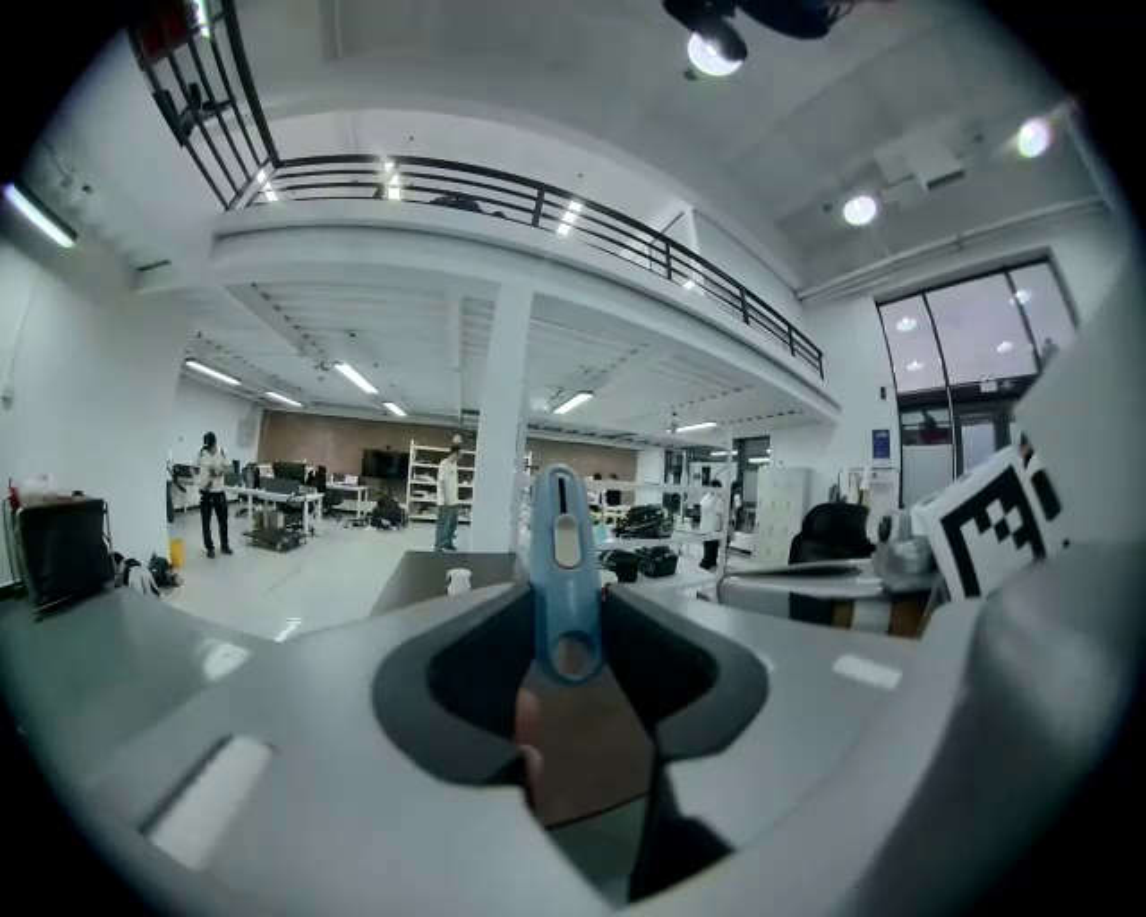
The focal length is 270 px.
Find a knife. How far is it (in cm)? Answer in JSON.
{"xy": [561, 570], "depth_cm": 10.4}
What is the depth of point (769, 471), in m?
4.222
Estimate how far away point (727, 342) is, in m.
2.142
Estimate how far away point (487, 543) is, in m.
1.378
